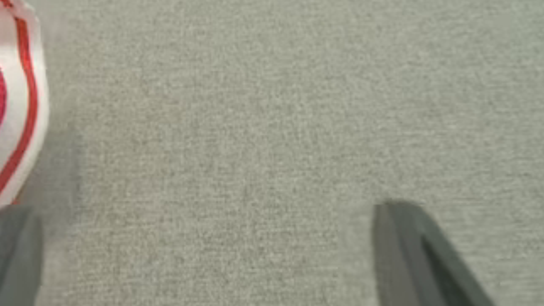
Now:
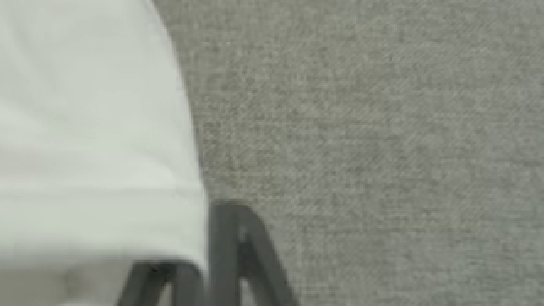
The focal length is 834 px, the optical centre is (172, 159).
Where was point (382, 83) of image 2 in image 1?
out of view
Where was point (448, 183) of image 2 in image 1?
out of view
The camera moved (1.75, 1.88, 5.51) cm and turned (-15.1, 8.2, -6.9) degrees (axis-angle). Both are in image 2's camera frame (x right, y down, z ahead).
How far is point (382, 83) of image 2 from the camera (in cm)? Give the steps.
Match in image 1: out of view, so can't triangulate
Estimated depth ~ 16.8 cm
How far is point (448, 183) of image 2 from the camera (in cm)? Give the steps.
Match in image 1: out of view, so can't triangulate
Estimated depth ~ 15.5 cm
